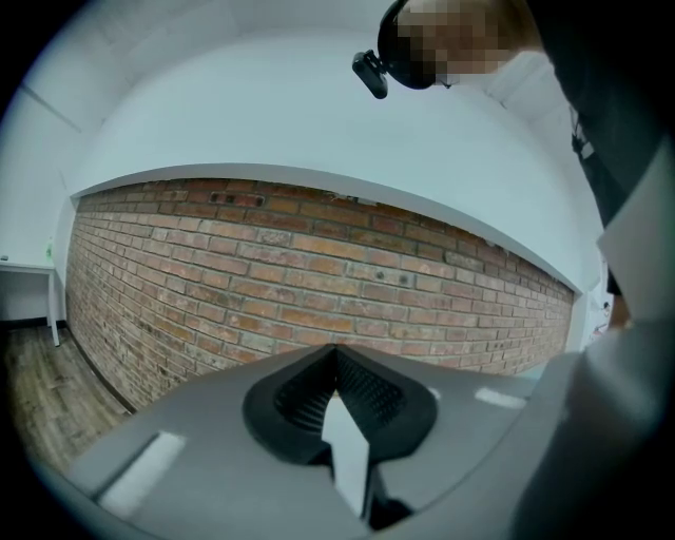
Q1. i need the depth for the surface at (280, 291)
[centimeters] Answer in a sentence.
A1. The surface at (280, 291) sits 46.3cm from the camera.

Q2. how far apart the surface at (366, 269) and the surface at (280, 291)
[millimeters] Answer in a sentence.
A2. The straight-line distance between the surface at (366, 269) and the surface at (280, 291) is 274mm.

